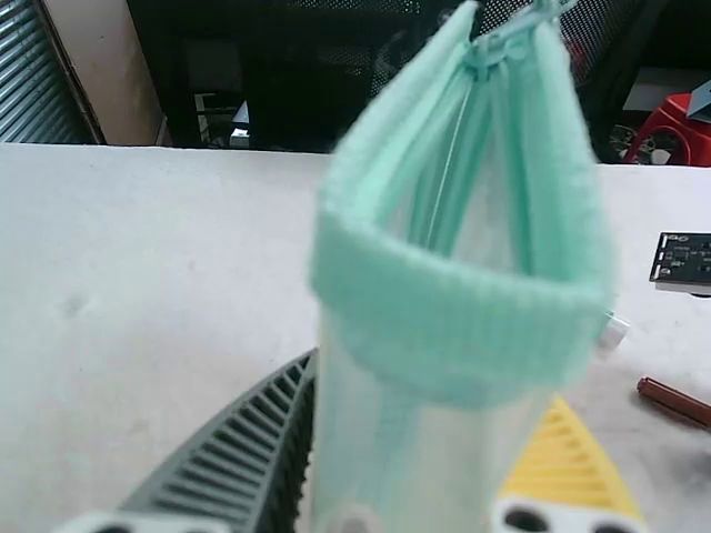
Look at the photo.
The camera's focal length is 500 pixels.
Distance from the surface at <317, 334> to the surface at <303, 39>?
36.8 centimetres.
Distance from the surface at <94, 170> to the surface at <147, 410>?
25.7 centimetres.
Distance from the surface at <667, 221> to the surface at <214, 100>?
119.1 centimetres.
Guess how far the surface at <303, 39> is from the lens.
54.6 centimetres.
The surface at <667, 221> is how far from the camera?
44.8 centimetres.
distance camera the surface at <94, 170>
43.8 centimetres.
